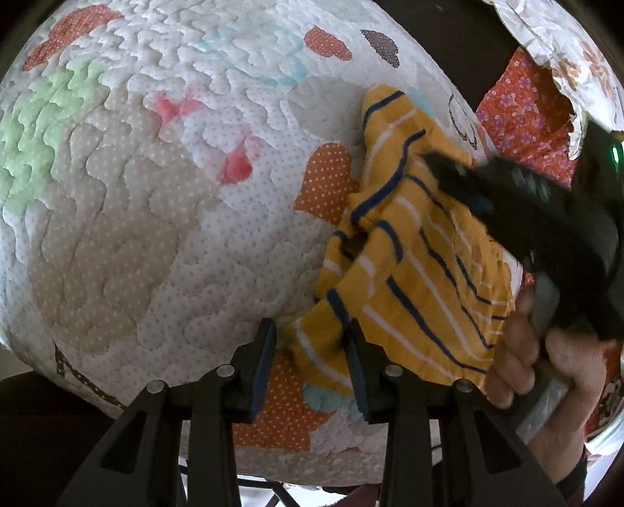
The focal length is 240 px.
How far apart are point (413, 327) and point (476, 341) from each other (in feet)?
0.387

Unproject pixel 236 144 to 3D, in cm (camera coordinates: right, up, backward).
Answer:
(-4.0, 6.4, -11.6)

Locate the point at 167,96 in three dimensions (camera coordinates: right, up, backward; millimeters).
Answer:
(-80, 93, -93)

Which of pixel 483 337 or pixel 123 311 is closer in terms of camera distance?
pixel 123 311

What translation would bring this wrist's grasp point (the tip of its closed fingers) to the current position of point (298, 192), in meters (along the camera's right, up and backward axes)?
(-0.006, 0.076, -0.004)

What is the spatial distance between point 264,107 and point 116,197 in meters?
0.102

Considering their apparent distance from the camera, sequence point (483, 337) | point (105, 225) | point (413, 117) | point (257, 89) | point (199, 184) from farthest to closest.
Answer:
point (483, 337) > point (413, 117) > point (257, 89) > point (199, 184) > point (105, 225)

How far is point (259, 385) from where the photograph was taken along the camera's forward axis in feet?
0.258

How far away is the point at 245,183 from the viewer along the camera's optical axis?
0.386 feet

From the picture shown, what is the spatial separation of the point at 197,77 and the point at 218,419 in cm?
17.2

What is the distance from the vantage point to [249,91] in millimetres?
123

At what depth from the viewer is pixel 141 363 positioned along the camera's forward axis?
3.40 inches

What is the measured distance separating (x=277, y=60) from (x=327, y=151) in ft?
0.300

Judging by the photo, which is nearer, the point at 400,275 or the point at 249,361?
the point at 249,361

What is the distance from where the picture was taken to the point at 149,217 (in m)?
0.091

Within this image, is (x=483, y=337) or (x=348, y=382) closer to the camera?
(x=348, y=382)

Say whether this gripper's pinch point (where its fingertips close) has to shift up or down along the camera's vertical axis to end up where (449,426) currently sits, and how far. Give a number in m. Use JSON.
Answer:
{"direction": "down", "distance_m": 0.019}

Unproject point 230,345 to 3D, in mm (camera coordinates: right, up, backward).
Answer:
(-40, -42, -111)

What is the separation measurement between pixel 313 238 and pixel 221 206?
5.5 cm

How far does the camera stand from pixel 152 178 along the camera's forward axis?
0.091 meters

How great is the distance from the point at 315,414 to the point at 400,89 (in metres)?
0.335

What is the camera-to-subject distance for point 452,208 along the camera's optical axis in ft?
0.572

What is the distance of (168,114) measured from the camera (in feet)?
0.308

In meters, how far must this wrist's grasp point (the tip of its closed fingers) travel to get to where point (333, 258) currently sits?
0.039

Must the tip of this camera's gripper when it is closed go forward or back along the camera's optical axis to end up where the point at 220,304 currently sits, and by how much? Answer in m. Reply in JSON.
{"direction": "back", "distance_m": 0.022}

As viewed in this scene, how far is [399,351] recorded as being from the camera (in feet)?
0.479

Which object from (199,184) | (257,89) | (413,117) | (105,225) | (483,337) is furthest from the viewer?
(483,337)
